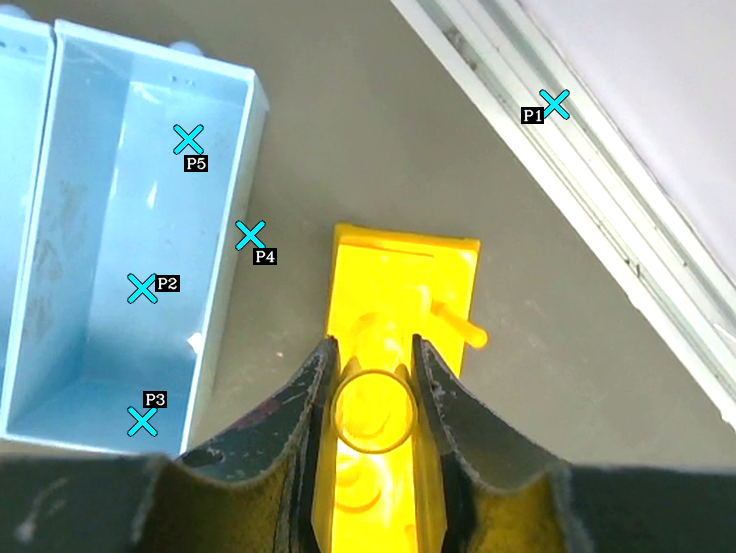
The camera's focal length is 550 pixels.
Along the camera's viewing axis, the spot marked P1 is 32.2 cm out.
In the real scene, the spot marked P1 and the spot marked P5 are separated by 20.9 cm, point to point.
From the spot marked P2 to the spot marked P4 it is 6.3 cm.
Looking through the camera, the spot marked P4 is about 29.9 cm away.
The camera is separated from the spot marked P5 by 28.7 cm.
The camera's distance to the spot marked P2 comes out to 29.5 cm.
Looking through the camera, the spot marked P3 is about 26.4 cm away.
